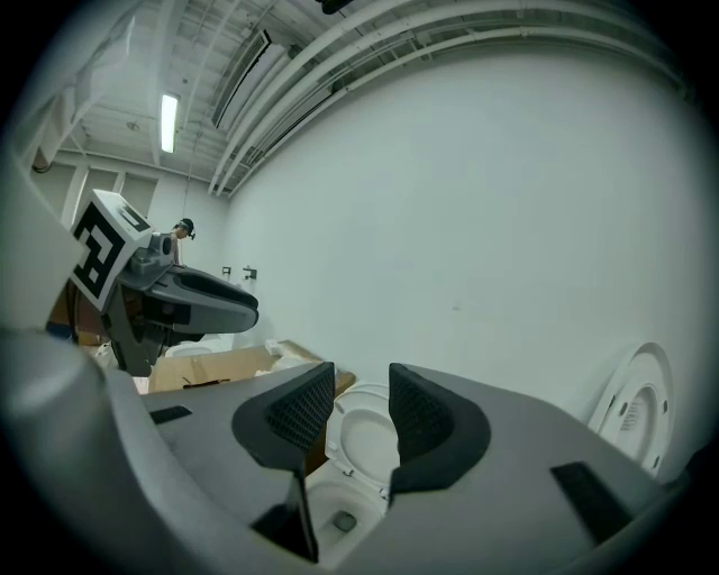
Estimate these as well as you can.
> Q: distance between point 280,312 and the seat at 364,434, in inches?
40.2
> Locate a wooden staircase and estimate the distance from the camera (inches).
not in this picture
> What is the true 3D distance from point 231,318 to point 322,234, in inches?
35.7
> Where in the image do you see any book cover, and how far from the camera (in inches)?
no book cover visible
